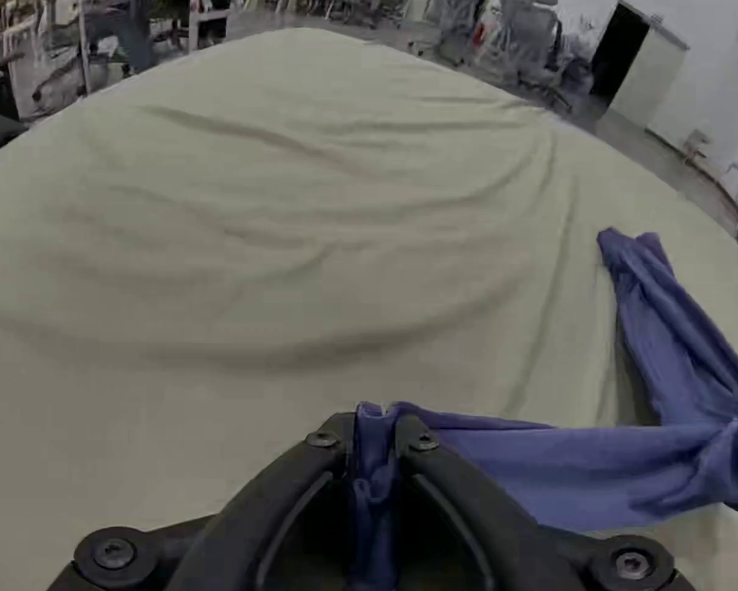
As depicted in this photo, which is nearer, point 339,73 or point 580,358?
point 580,358

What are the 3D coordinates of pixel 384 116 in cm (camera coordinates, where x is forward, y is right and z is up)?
(55.9, 2.6, 31.5)

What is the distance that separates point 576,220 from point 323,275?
440 mm

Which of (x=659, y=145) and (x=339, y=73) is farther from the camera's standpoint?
(x=659, y=145)

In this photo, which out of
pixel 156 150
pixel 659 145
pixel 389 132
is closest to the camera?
pixel 156 150

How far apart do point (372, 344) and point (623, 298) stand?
0.358 meters

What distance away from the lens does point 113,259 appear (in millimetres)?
265

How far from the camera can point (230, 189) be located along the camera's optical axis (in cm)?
35.5

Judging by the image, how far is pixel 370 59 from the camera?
816 mm

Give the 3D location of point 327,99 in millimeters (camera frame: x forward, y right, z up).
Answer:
(558, -78, 351)

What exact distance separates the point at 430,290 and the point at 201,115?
42.2 cm

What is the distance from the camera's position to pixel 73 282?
23.9cm

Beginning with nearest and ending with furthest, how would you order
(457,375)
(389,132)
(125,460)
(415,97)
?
(125,460), (457,375), (389,132), (415,97)

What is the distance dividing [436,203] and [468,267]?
108 millimetres

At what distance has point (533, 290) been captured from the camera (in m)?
0.367

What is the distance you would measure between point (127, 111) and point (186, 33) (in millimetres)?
2317

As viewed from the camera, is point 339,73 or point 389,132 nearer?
point 389,132

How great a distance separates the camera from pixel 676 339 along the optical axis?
337 millimetres

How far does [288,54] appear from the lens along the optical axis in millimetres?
715

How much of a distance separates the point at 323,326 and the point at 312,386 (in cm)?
5.3

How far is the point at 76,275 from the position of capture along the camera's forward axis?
24.4 centimetres

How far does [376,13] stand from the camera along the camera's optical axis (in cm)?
355.2

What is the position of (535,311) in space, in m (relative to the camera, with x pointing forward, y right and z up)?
(0.347, 0.179, -0.020)
